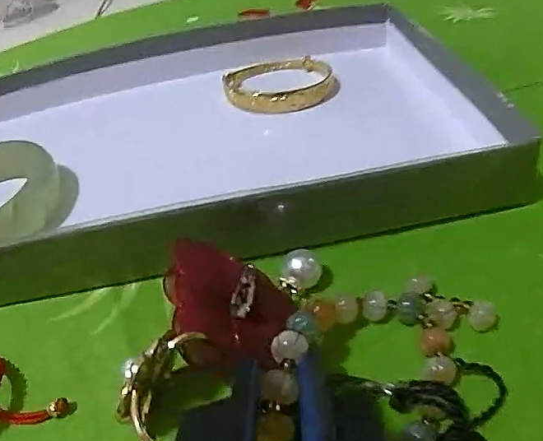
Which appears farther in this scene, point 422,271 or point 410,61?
point 410,61

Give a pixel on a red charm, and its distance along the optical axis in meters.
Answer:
(225, 297), 0.138 meters

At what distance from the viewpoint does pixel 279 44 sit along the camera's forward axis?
1.010 feet

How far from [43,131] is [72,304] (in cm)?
14.5

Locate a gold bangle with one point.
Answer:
(280,85)

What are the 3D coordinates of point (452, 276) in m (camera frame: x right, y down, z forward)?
(0.065, 0.020, 0.175)

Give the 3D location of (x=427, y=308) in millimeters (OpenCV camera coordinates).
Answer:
(51, 29, 159)

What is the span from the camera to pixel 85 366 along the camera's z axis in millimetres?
159

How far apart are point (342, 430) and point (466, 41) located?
0.325 meters

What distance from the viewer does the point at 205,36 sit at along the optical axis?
29.9 cm

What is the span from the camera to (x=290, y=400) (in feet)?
0.395

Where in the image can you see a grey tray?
(201, 235)

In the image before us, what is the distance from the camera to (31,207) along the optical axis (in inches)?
7.97

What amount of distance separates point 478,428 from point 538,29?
1.145 feet

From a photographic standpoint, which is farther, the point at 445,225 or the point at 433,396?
the point at 445,225

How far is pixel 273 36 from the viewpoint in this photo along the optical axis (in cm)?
30.5

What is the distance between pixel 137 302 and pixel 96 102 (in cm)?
16.8

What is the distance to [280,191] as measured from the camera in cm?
16.8

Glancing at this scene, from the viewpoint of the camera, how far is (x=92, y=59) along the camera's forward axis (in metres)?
0.293
